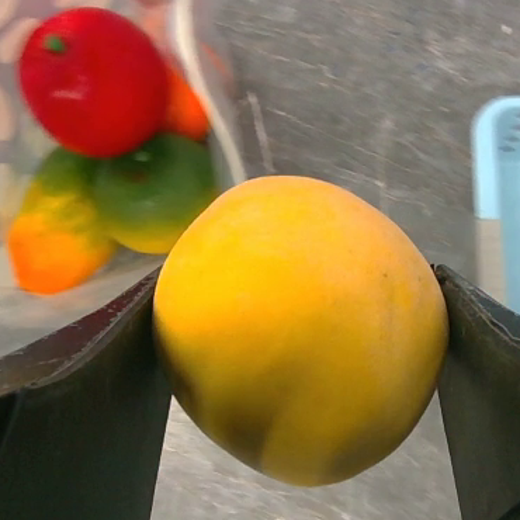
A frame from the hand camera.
Query: Which would a vertical shutter slit moving right-to-left across the frame expose first, the red fruit located at 94,78 or the yellow fruit located at 301,309?
Result: the yellow fruit
Query: Pushed sideways the long way to the frame's border, which border does the red fruit located at 94,78 hit, left or right?
Result: right
Query: If the arm drove the camera straight at either of the red fruit located at 94,78 or the yellow fruit located at 301,309 at the same speed, which would leave less time to stop before impact?
Result: the yellow fruit
